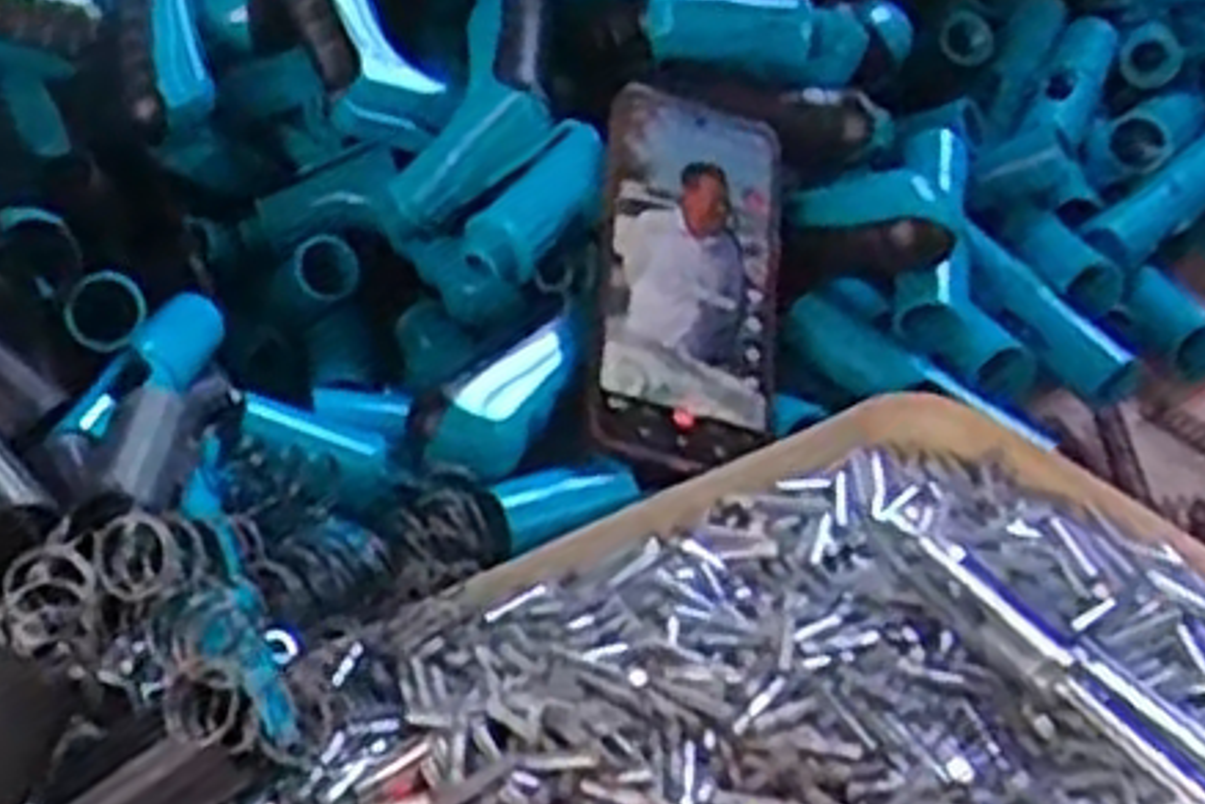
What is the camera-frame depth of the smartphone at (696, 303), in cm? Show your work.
Edge pixels: (703, 103), (679, 475)
Real size across the view ≈ 15.4 cm
Apparent size = √((703 − 679)² + (475 − 103)²) = 373 px
Focal length ≈ 1560 px
Depth = focal length × real size / apparent size = 1560 × 15.4 / 373 = 64.4 cm
